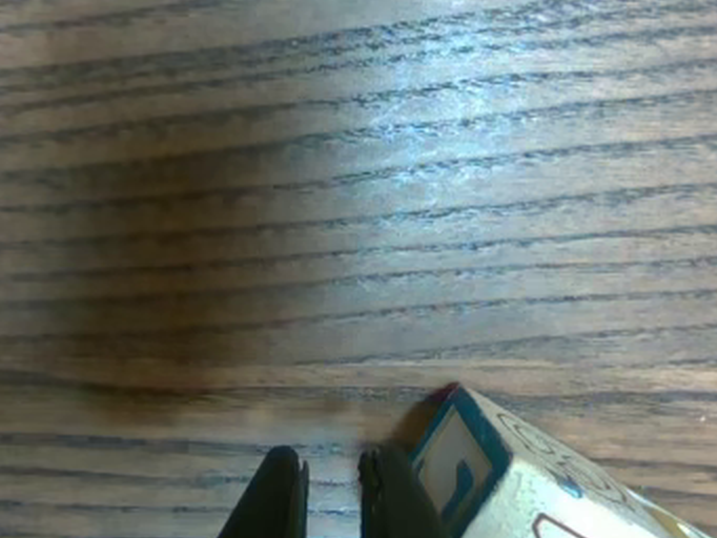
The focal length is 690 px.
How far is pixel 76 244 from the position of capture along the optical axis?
4.25 inches

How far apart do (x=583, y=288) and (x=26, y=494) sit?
0.100m

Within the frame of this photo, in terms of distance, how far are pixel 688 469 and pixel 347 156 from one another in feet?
0.272

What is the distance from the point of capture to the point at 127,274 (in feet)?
0.359

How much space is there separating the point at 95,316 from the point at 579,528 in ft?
0.258

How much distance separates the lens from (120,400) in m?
0.113

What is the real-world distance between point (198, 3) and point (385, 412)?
0.074 m

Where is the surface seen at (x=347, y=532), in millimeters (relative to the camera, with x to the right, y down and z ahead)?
(-2, 46, 121)

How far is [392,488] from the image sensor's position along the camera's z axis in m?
0.081

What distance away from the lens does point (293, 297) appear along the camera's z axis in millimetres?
113

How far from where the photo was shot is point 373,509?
0.082 meters

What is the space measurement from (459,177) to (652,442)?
0.059 m

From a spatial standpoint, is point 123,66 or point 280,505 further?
point 123,66

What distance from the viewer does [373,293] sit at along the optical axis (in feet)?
0.376

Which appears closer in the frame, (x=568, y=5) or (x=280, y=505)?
(x=280, y=505)

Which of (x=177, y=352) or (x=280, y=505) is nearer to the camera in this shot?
(x=280, y=505)

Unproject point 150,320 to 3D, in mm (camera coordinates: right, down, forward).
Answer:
(-34, 8, 111)

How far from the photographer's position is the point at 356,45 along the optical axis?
0.108 metres

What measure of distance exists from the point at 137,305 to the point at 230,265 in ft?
0.054

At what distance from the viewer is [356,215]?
4.42 inches

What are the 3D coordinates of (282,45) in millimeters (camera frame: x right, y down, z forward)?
(-12, -36, 107)
